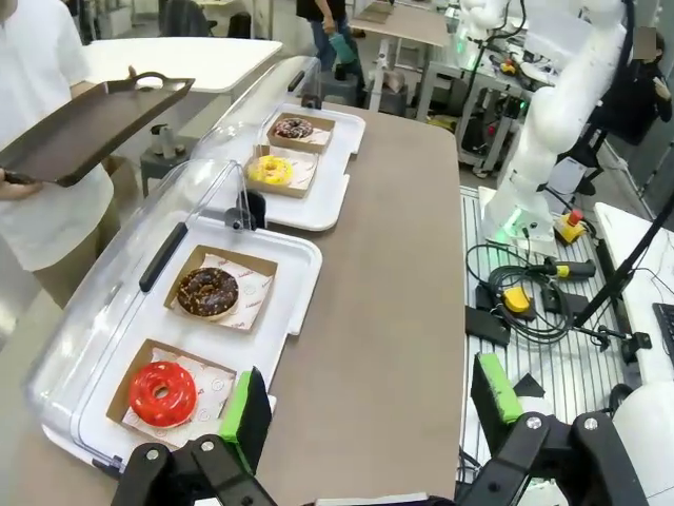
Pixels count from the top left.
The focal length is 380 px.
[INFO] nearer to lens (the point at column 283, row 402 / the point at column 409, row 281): the point at column 283, row 402
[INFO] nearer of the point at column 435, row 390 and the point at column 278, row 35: the point at column 435, row 390
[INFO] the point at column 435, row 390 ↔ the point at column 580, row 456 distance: 46.5 cm
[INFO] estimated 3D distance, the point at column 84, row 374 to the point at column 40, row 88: 54.6 cm
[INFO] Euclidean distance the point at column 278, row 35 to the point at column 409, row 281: 399.2 cm
